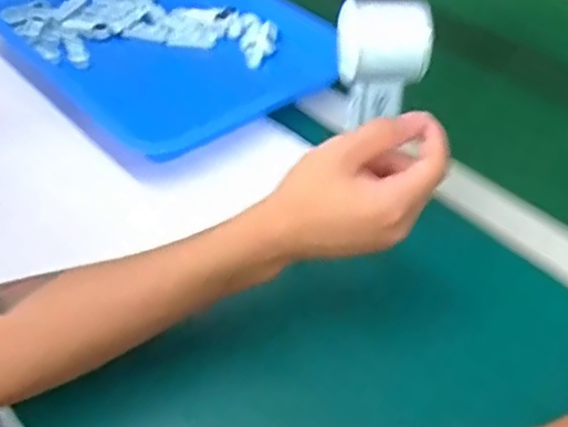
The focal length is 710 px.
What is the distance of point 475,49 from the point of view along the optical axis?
0.907 meters

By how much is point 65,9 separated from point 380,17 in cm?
43.7

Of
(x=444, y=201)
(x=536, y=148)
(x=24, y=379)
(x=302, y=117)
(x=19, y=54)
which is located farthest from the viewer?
(x=536, y=148)

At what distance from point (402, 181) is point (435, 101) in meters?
0.534

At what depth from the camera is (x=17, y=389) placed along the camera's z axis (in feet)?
1.320

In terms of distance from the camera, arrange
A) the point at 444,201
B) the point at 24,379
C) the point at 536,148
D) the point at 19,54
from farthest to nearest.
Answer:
the point at 536,148
the point at 19,54
the point at 444,201
the point at 24,379

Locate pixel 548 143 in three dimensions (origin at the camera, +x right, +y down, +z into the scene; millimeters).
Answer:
(361, -96, 958)

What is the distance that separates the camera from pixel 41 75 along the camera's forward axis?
732 millimetres

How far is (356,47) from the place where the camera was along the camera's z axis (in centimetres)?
51.0

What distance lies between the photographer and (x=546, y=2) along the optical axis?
93.2 cm

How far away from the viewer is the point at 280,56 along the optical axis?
76.0 cm

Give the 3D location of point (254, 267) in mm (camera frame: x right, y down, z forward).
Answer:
(-18, 32, 435)

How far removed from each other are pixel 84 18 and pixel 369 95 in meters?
0.398

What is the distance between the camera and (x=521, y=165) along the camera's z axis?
0.963 m

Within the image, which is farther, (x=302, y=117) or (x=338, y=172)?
(x=302, y=117)

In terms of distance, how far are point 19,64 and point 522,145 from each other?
2.097ft

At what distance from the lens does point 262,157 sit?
674 mm

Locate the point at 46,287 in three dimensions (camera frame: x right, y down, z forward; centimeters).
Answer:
(-13.4, 4.1, 41.0)

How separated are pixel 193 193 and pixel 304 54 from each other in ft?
0.724

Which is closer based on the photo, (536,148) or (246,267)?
(246,267)

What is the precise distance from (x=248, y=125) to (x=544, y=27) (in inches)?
19.40

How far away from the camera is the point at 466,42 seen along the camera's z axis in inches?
35.47

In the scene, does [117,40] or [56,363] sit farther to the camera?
[117,40]
